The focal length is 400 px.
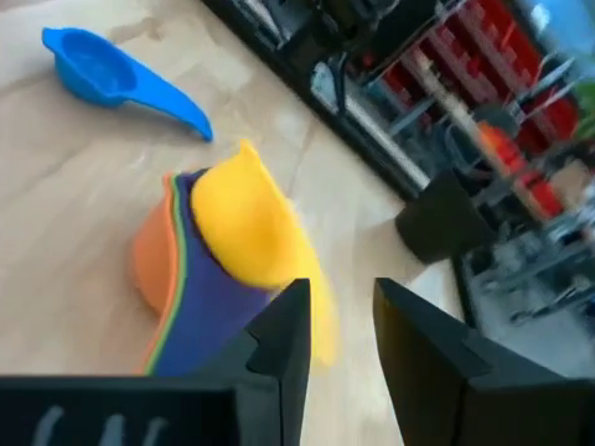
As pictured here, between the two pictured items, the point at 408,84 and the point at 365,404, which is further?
the point at 408,84

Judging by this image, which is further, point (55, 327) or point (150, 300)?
point (150, 300)

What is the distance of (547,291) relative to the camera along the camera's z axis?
11.414 ft

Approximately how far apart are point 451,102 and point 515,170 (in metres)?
0.733

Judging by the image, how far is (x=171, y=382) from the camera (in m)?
0.036

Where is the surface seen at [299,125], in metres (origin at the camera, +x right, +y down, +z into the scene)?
(0.002, -0.114, 0.474)

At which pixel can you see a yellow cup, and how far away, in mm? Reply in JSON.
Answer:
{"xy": [244, 223], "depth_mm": 164}

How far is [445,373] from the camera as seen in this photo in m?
0.063

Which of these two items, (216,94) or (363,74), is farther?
(363,74)

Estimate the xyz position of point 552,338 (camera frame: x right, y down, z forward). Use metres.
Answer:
(2.596, 1.180, 4.033)

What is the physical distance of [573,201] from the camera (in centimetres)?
321.1

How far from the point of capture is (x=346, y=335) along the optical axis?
316mm

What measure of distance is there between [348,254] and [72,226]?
9.84 inches

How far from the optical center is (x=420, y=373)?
0.241 ft

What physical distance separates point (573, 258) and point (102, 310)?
12.377 ft

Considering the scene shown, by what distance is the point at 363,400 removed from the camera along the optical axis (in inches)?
11.29

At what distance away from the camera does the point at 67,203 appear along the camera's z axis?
20.8 centimetres

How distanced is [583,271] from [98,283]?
4.003m
